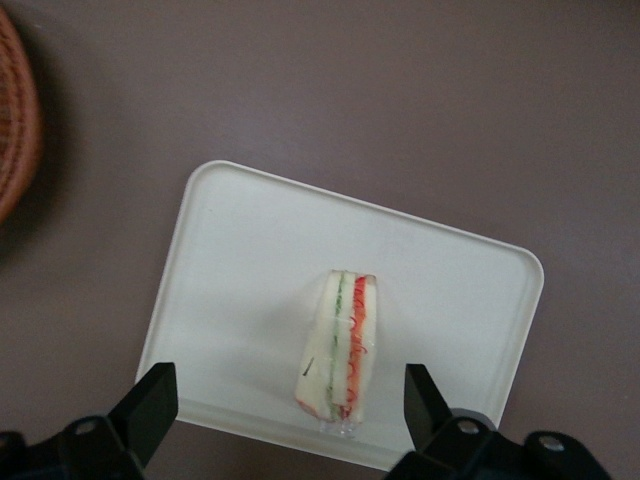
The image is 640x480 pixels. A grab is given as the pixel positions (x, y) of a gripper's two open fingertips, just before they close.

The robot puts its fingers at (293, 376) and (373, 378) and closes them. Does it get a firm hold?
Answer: Yes

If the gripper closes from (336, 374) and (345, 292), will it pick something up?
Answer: No

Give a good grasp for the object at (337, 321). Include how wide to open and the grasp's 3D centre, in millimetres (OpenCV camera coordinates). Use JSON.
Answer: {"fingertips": [[299, 338], [381, 352]], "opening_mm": 80, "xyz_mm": [17, 97, 372]}

